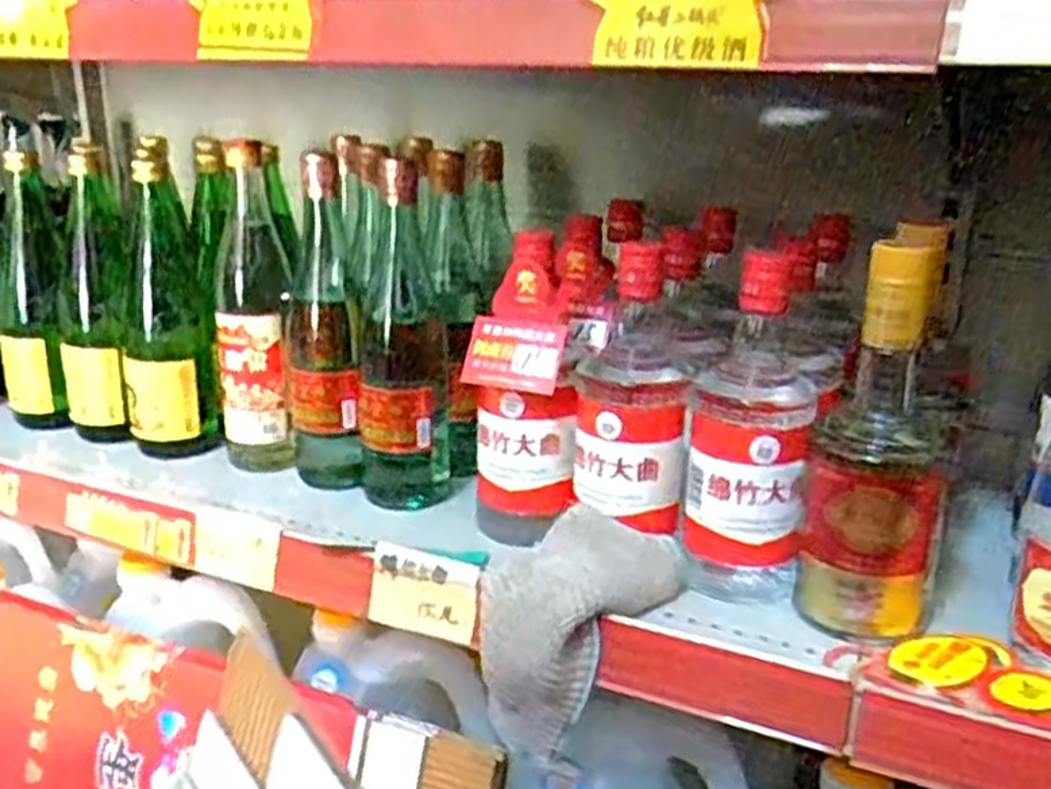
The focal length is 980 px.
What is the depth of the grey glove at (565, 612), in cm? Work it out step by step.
Edge pixels: (670, 537), (505, 745)
Physical size ≈ 17.1 cm
Apparent size = sqrt((670 - 505)^2 + (745 - 537)^2) = 265 px
Depth = focal length * physical size / apparent size = 980 * 17.1 / 265 = 63.2 cm
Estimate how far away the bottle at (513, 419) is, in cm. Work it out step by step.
Edge pixels: (534, 229), (521, 545)
Physical size ≈ 21.8 cm
Apparent size = sqrt((534 - 521)^2 + (545 - 229)^2) = 316 px
Depth = focal length * physical size / apparent size = 980 * 21.8 / 316 = 67.6 cm
